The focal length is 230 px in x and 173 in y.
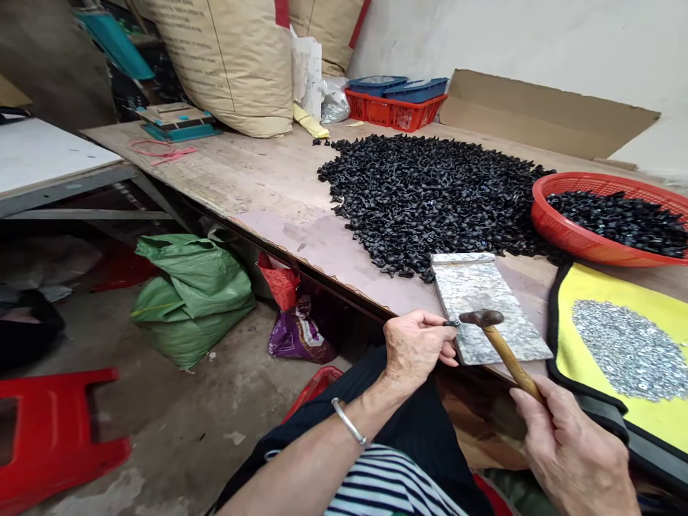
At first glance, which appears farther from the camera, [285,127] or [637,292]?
[285,127]

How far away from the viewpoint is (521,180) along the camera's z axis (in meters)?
0.537

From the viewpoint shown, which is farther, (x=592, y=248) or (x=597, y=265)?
(x=597, y=265)

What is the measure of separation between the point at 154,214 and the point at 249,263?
34.3 cm

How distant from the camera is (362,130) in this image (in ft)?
2.563

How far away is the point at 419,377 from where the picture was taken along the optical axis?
0.226 meters

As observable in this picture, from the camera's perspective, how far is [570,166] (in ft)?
2.122

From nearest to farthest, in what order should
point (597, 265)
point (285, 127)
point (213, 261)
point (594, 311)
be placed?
1. point (594, 311)
2. point (597, 265)
3. point (213, 261)
4. point (285, 127)

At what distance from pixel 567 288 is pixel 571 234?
0.116 m

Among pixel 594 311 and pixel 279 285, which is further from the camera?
pixel 279 285

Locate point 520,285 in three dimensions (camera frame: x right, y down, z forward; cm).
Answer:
(29.4, 6.2, 35.4)

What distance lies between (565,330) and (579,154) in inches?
34.10

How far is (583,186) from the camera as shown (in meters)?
0.443

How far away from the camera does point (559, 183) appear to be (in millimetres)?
433

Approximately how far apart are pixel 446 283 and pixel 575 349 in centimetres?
18.1

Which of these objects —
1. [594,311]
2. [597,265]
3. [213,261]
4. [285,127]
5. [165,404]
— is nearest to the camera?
[594,311]

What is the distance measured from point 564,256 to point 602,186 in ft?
0.809

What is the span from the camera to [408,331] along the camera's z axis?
0.251m

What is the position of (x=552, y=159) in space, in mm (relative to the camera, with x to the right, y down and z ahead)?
(680, -426, 679)

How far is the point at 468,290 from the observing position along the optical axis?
0.331m

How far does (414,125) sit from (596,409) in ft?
3.305

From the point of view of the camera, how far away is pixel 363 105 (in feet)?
2.653

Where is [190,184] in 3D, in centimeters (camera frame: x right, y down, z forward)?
(-36.0, -23.1, 56.7)
